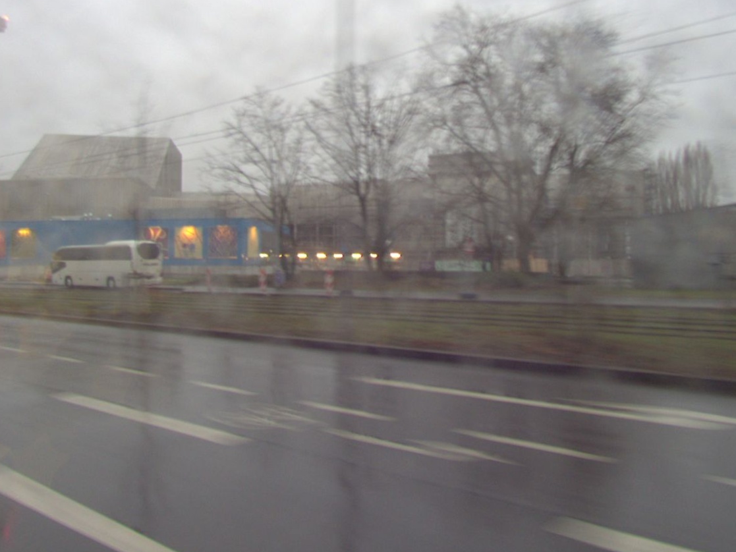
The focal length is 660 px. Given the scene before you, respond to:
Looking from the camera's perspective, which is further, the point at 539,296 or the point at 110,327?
the point at 539,296

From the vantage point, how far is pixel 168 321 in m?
15.3

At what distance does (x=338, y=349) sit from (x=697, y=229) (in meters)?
34.1

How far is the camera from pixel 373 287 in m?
46.1

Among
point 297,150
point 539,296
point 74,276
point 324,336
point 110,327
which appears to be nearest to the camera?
point 324,336

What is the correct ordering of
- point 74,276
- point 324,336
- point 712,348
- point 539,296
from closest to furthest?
point 712,348 < point 324,336 < point 539,296 < point 74,276

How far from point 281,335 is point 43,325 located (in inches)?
298

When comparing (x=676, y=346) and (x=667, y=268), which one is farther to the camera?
(x=667, y=268)

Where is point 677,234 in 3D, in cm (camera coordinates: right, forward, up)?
(1826, 3885, 240)

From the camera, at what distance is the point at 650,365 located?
26.4 ft

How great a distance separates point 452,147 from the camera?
173 ft

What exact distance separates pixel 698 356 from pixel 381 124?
1532 inches

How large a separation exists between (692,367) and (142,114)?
45.2ft

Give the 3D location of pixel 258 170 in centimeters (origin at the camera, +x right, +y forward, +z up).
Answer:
(-798, 4750, 750)

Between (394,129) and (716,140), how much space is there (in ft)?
104

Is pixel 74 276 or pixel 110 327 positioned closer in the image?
pixel 110 327

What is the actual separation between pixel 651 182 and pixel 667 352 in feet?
161

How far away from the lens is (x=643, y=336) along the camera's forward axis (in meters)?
11.6

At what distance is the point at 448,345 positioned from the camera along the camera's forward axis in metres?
10.3

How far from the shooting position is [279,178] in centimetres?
5052

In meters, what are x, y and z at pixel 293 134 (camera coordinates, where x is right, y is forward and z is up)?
(-5.19, 44.96, 9.53)

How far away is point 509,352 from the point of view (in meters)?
9.46

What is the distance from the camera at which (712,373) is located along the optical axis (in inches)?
296
